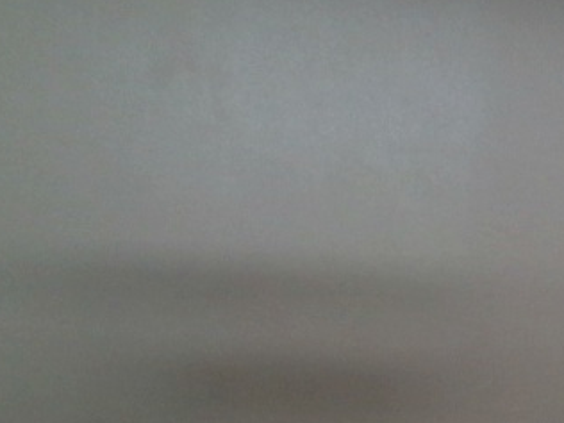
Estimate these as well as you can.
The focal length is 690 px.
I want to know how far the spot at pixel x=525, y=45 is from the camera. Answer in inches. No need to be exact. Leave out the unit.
20
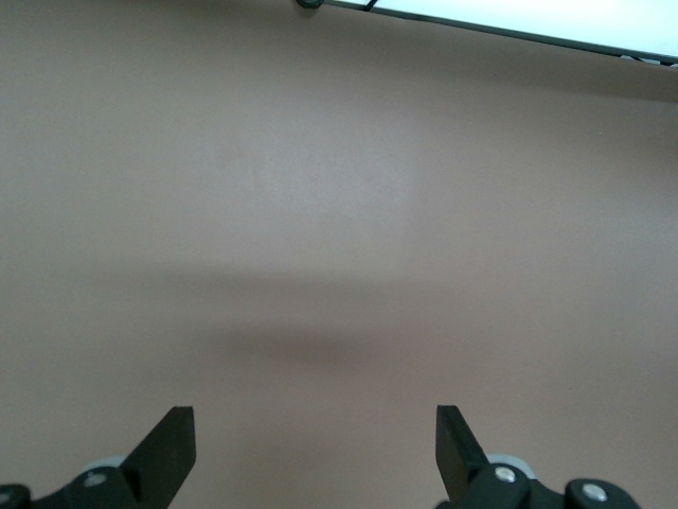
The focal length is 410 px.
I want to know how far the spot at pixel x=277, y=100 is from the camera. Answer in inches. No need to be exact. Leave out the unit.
20
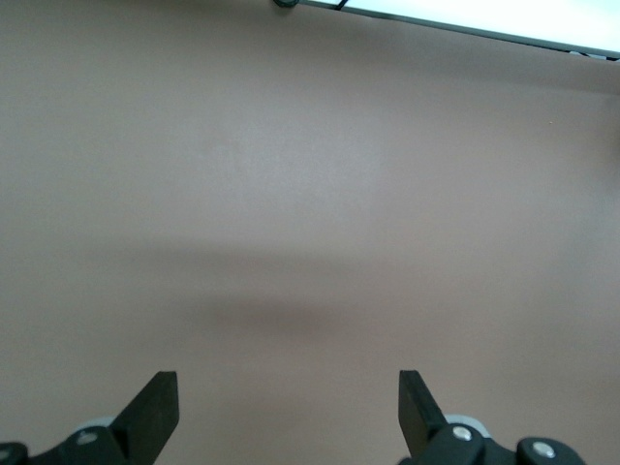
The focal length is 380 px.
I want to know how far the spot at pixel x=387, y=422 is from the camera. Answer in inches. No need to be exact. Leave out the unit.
23
